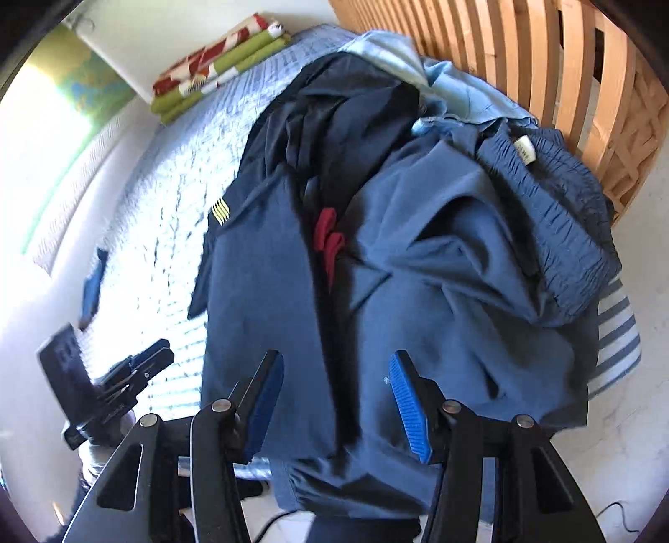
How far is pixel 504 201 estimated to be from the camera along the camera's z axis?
0.505 ft

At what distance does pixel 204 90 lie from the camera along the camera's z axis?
3.269ft

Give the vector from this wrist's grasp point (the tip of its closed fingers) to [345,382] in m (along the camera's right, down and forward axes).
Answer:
(0.006, 0.031, 0.051)

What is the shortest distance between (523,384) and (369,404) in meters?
0.103

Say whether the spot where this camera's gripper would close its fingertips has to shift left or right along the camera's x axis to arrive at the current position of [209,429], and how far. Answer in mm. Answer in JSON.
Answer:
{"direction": "left", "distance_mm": 37}

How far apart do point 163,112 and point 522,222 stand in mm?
1812

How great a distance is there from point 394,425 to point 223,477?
134 millimetres

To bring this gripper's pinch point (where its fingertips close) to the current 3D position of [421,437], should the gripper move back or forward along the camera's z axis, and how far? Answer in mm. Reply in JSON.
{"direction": "back", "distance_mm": 63}

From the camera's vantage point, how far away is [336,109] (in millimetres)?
252

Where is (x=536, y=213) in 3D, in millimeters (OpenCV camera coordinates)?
(142, -54, 136)

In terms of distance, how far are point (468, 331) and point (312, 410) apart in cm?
11.9

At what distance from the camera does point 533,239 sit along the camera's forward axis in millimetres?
139

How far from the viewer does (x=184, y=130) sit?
2.815 ft

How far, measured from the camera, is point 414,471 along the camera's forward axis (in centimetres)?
13.6

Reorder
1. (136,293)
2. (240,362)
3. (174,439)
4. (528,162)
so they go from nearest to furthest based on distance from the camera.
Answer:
(174,439) → (528,162) → (240,362) → (136,293)

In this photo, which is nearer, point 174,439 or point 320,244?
point 174,439

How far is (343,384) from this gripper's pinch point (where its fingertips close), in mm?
59

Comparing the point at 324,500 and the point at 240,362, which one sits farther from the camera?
the point at 240,362

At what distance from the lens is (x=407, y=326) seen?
16.6cm

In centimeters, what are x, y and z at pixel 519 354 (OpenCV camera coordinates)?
(11.3, 4.0, 12.6)

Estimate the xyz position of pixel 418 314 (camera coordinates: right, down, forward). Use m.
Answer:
(0.054, 0.016, 0.164)

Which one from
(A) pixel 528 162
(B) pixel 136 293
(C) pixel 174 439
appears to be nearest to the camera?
(C) pixel 174 439

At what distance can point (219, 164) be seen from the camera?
514mm

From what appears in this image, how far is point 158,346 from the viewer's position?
188 mm

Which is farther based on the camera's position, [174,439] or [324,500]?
[324,500]

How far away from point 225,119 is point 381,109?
68.1cm

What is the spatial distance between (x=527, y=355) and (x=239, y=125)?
0.764 metres
